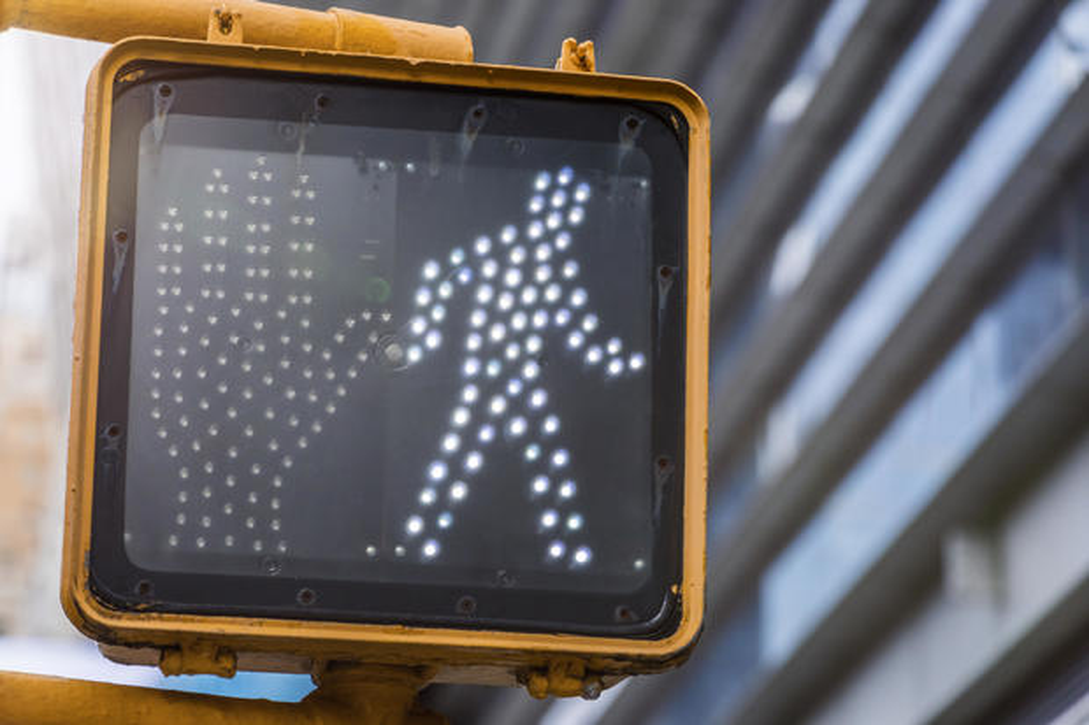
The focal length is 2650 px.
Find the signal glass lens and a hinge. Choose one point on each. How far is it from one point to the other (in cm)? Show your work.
Signal glass lens: pixel (394, 355), depth: about 191.6 cm
Hinge: pixel (562, 680), depth: about 192.5 cm
Gap in the image plane: about 26.6 cm
Depth gap = 192.5 - 191.6 = 0.9 cm
Straight-line distance = sqrt(gap in the image plane^2 + depth gap^2) = sqrt(26.6^2 + 0.9^2) = 26.6 cm
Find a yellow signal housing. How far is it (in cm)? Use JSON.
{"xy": [331, 632], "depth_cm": 187.6}
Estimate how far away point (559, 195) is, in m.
1.98
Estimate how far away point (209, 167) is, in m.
1.95
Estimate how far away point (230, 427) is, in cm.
189.5
